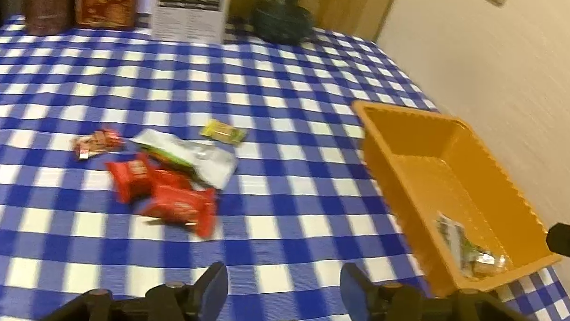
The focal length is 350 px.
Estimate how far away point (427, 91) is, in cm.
67.2
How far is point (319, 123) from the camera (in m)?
0.487
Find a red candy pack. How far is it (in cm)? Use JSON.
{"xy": [191, 207], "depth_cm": 29.9}
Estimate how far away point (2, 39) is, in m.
0.440
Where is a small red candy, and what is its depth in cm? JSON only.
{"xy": [131, 178], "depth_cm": 29.7}
